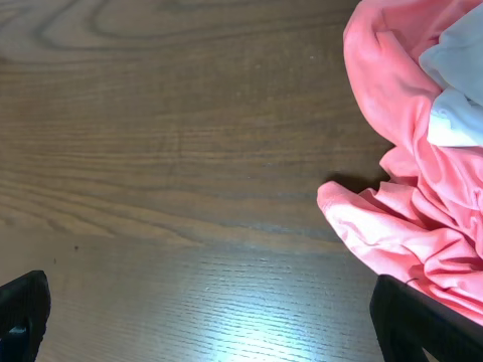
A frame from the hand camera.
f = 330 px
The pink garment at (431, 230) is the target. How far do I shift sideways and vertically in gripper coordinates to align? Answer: Move 5.8 inches to the right and 2.0 inches down.
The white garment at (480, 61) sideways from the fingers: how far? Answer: From here, 6.4 inches to the right.
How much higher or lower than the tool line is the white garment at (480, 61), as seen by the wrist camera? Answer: Just 2.2 inches up.
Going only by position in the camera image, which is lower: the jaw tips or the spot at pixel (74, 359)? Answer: The spot at pixel (74, 359) is lower in the camera image.
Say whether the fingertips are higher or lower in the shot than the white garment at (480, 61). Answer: The fingertips are lower in the shot.
